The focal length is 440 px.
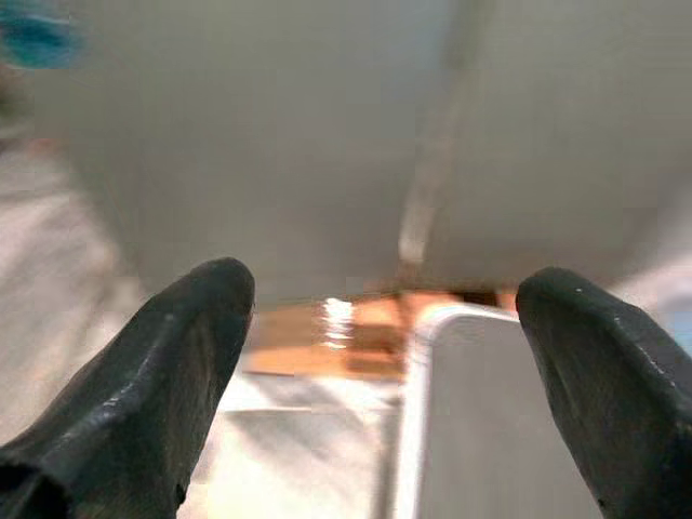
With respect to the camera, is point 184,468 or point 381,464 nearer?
point 184,468

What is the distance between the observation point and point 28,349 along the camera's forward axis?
0.950m

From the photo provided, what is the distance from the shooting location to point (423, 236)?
2.482 feet

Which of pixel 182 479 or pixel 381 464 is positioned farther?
pixel 381 464

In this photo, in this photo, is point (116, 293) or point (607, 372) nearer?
point (607, 372)

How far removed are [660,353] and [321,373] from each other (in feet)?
2.984

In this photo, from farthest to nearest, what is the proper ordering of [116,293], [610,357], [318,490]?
1. [116,293]
2. [318,490]
3. [610,357]

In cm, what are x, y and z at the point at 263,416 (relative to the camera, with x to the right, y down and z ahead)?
(-16.2, 32.6, 87.5)

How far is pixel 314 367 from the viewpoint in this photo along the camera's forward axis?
94.1 centimetres

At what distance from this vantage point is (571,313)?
79 millimetres

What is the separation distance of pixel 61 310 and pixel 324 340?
61.6 cm

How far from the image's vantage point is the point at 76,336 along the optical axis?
969 millimetres

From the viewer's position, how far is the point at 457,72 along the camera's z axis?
526 mm

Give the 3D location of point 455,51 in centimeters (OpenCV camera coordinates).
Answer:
(12.9, -23.4, 50.6)

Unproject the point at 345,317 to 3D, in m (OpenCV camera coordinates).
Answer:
(0.002, 0.127, 0.880)

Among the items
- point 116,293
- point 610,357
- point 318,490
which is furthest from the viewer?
point 116,293

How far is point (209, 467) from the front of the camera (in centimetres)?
81.2

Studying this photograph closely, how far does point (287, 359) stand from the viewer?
0.948 m

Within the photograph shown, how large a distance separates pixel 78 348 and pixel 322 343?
1.743 ft

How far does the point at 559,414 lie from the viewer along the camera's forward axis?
0.085 m

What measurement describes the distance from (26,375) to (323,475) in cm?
65.1

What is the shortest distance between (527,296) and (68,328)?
1116 millimetres

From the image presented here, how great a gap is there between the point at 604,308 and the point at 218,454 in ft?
2.909
